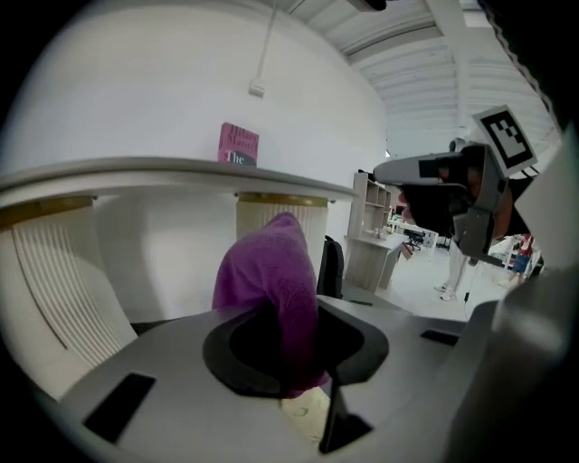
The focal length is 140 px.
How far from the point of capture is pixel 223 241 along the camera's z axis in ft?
2.000

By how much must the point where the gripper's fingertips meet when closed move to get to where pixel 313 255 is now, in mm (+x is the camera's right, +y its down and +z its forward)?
(54, 17, 253)

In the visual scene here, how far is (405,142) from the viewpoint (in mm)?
2614

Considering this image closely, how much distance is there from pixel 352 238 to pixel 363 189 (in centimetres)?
46.0

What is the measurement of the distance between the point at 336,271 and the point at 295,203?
63.0 cm

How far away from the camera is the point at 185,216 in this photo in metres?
0.496

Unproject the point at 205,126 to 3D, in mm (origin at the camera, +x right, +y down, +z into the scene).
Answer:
(-365, -447, 450)

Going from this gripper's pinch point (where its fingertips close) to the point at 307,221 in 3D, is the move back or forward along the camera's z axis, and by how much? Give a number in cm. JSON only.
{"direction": "forward", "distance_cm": 20.2}

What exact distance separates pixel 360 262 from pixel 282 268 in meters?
1.285

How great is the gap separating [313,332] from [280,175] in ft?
0.539

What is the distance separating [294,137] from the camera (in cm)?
71.6

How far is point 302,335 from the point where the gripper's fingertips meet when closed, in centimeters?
4.0

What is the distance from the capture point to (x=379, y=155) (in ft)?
4.794

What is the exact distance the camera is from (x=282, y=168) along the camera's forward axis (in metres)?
0.715

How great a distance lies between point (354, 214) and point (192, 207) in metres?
1.248

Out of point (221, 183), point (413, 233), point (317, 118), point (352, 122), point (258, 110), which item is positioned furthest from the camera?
point (413, 233)

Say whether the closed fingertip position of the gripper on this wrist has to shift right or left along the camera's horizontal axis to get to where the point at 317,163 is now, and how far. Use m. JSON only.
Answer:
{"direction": "right", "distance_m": 0.177}

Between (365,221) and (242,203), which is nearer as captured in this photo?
(242,203)

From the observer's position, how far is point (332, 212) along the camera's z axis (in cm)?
108.9

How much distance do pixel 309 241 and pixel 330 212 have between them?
0.800 metres

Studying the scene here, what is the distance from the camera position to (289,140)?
27.66 inches

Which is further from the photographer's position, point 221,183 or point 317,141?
point 317,141

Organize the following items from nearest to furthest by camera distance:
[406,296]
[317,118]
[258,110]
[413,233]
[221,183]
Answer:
[221,183] → [258,110] → [317,118] → [406,296] → [413,233]

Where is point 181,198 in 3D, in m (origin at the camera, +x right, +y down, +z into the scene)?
(-0.447, -0.127, 0.467)

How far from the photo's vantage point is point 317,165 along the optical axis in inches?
34.13

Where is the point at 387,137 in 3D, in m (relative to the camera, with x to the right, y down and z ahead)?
(2.530, -2.419, 2.715)

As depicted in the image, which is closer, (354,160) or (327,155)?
(327,155)
